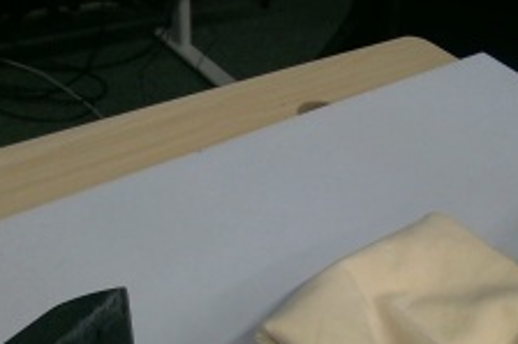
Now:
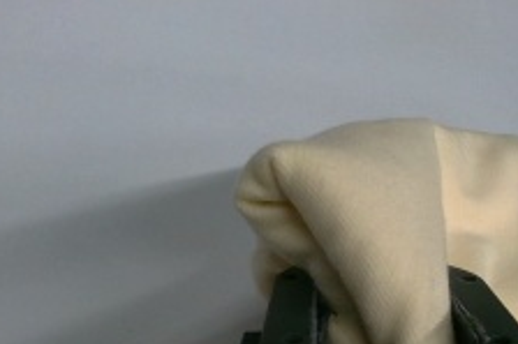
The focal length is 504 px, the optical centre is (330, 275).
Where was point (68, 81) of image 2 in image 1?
[205, 261]
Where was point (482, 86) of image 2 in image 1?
[445, 163]
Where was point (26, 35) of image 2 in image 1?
[181, 246]
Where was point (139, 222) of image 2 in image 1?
[256, 319]
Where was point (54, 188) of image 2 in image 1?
[215, 314]
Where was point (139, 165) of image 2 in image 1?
[248, 291]
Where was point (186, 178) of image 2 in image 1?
[272, 290]
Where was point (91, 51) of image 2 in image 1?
[210, 242]
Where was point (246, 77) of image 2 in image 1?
[289, 223]
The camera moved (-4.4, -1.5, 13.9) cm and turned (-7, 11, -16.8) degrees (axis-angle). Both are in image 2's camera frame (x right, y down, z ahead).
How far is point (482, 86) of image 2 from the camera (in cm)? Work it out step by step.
Match in image 1: (445, 163)
Lens distortion: small
Without the rotation = (445, 163) rotated by (7, -11, 16.8) degrees = (386, 126)
Disparity in x = 386 − 482 = -96 px
Pixels from centre = 386 − 330 = 56 px
Depth = (focal length × move right − pixels from centre × move ahead) ÷ disparity = (504 × (-4.4) − 56 × 13.9) ÷ (-96) = (-2217.6 − 778.4) ÷ (-96) = -2996 ÷ (-96) = 31.2 cm
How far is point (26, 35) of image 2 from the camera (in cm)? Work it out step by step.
Match in image 1: (181, 246)
Lens distortion: small
Without the rotation = (181, 246) rotated by (7, -11, 16.8) degrees = (91, 118)
Disparity in y = 118 − 35 = 83 px
Pixels from centre = 118 − 275 = -157 px
Depth = (focal length × move down − pixels from centre × move ahead) ÷ disparity = (504 × (-1.5) − (-157) × 13.9) ÷ 83 = (-756 − (-2182.3)) ÷ 83 = 1426.3 ÷ 83 = 17.2 cm
